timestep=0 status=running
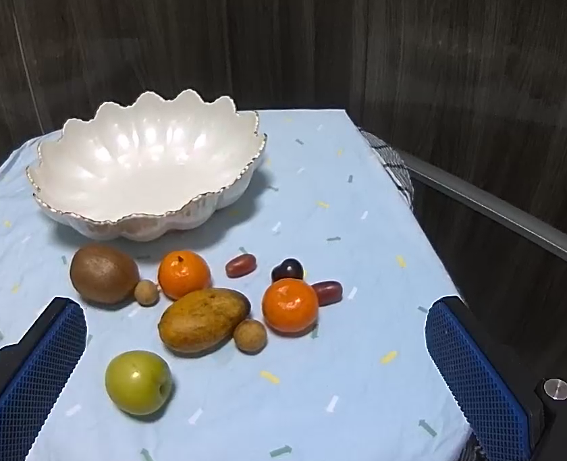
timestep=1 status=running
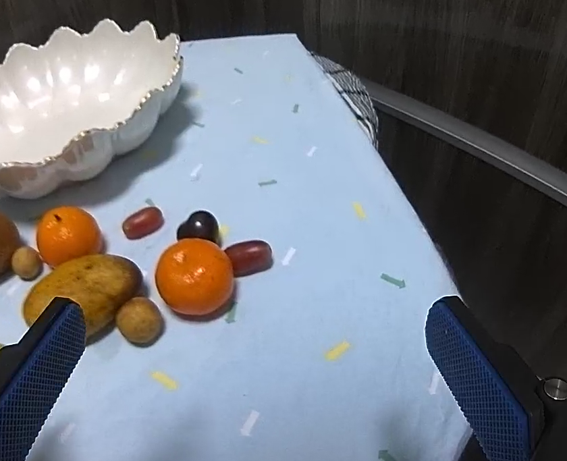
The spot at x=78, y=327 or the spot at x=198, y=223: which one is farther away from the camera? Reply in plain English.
The spot at x=198, y=223 is farther.

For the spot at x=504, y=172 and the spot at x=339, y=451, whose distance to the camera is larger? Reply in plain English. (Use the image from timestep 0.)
I think the spot at x=504, y=172.

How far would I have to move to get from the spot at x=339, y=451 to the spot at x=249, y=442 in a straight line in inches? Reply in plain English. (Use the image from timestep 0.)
About 2.4 inches apart.

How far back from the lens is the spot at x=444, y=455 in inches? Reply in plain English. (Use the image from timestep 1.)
Maybe 6.7 inches.

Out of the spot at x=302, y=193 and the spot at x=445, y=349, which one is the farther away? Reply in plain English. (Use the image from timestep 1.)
The farther one is the spot at x=302, y=193.

